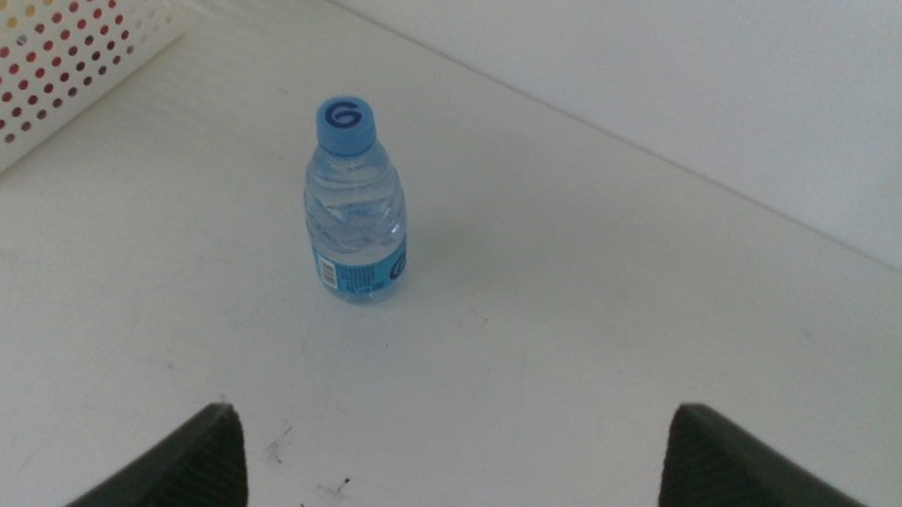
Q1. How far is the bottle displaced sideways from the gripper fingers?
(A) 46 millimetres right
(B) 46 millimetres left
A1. (B)

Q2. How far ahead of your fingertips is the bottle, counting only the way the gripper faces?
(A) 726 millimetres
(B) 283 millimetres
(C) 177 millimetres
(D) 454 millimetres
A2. (B)

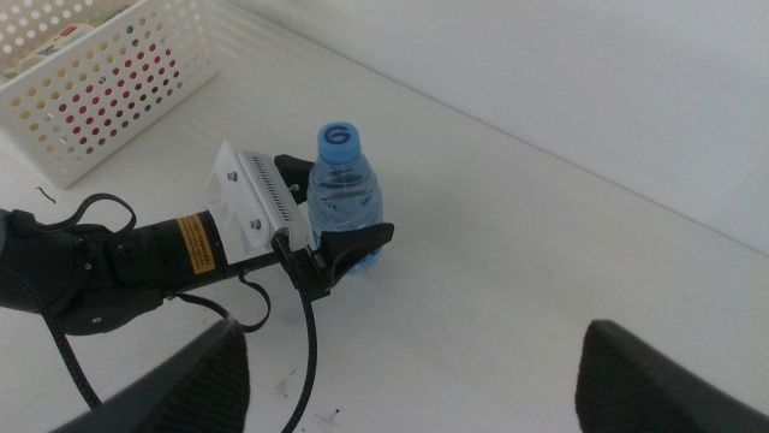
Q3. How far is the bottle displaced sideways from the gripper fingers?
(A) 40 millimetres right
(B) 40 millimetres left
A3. (B)

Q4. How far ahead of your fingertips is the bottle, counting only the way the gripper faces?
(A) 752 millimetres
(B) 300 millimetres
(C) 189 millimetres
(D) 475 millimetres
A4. (B)

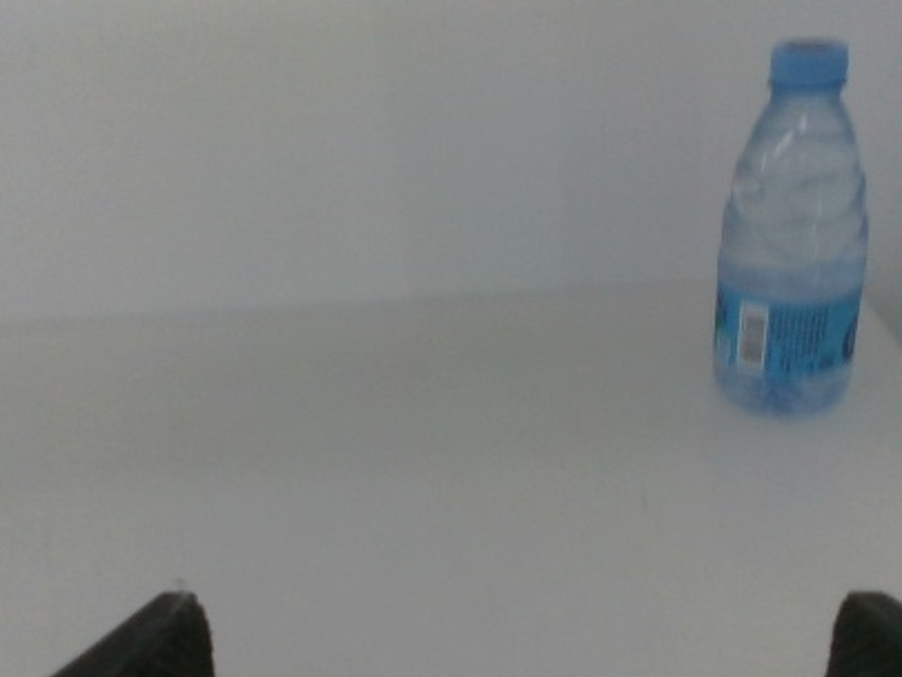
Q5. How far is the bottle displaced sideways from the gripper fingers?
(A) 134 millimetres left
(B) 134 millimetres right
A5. (B)

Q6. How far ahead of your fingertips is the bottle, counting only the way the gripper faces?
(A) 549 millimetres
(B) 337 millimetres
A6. (B)

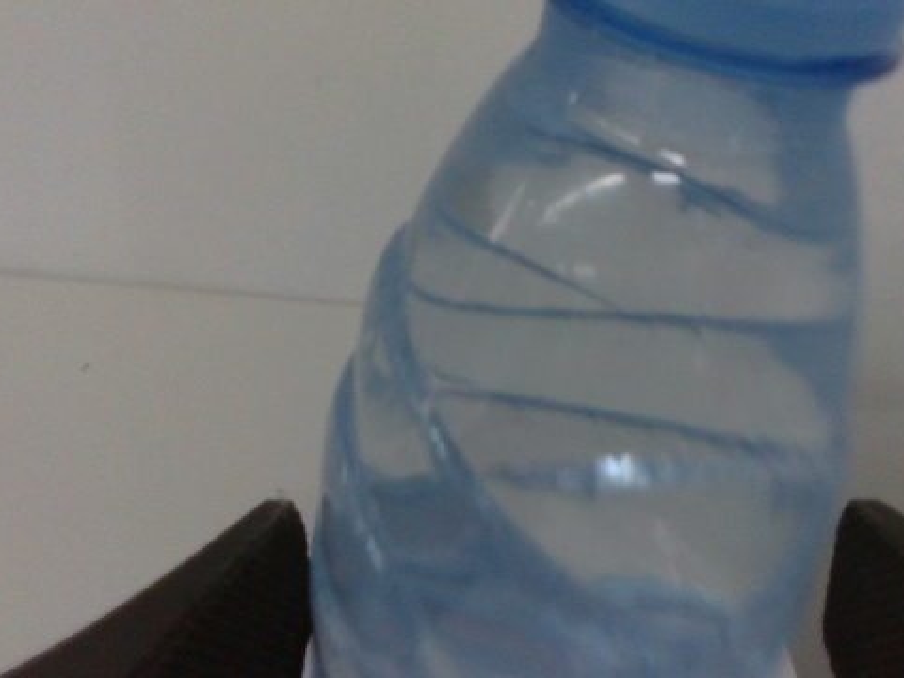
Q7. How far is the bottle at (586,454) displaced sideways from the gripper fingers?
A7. 10 millimetres right

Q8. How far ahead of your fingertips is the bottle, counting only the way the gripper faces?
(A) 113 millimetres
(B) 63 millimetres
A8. (A)

